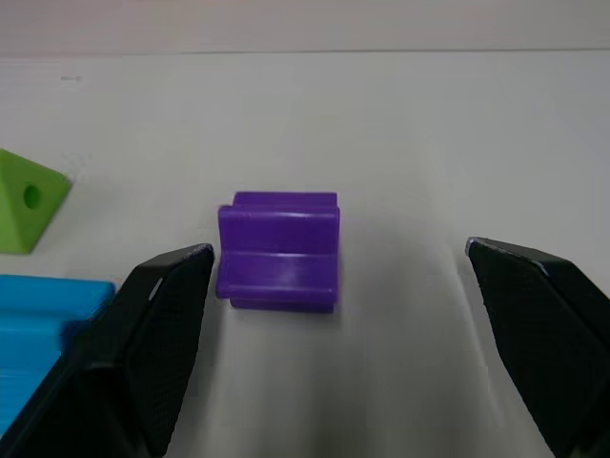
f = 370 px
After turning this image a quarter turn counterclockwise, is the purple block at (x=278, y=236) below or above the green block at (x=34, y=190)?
Above
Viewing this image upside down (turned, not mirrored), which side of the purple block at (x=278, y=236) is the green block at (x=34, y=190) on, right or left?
Right
